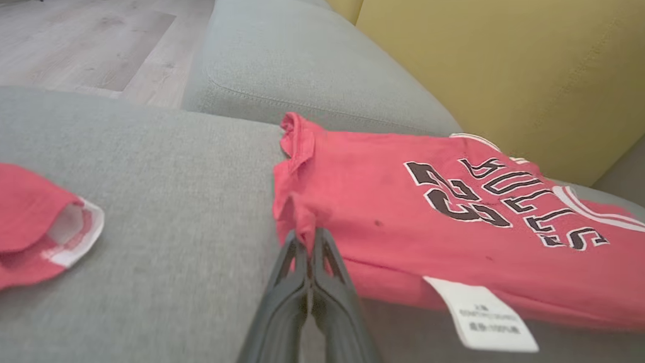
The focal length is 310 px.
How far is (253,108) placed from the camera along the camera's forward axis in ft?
1.64

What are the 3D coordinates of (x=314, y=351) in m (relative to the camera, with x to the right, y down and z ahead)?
(-0.004, 0.080, 0.138)

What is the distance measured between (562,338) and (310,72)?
1.720 feet

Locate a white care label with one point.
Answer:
[482, 314]

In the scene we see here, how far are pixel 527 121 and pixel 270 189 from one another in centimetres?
58.4

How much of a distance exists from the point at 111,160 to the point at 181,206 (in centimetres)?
7.2

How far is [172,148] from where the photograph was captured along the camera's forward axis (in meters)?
0.25

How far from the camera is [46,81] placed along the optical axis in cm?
94.5

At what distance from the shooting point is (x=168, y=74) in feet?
4.12

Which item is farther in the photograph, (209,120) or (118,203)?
(209,120)

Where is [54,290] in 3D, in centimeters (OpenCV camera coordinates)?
(-12.6, 5.0, 13.1)

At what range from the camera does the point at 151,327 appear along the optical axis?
0.13 meters

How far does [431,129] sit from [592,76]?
272mm

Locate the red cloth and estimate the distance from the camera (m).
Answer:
[383,223], 0.207 m

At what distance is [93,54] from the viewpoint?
119.9 cm

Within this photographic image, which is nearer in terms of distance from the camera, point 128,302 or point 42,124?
point 128,302

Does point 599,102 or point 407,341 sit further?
point 599,102

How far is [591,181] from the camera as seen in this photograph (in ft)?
2.33

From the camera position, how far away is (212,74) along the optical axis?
1.687 feet
